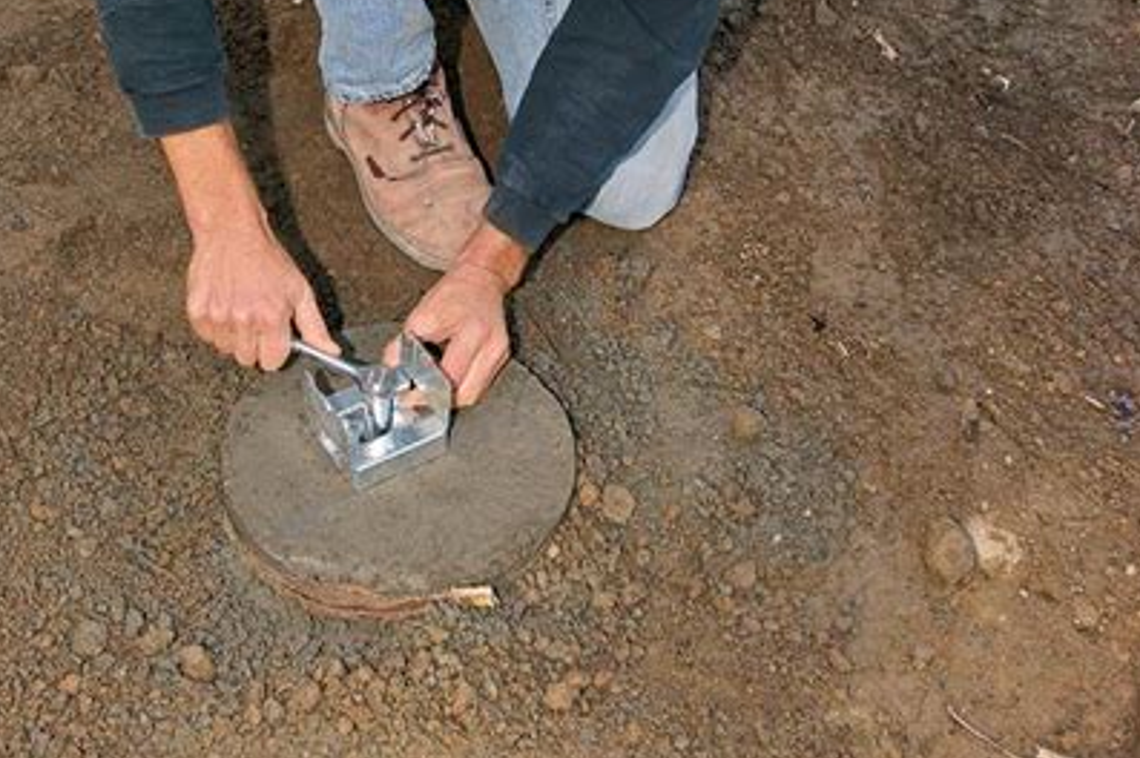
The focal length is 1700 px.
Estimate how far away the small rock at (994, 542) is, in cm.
219.5
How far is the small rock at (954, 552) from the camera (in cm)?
216.0
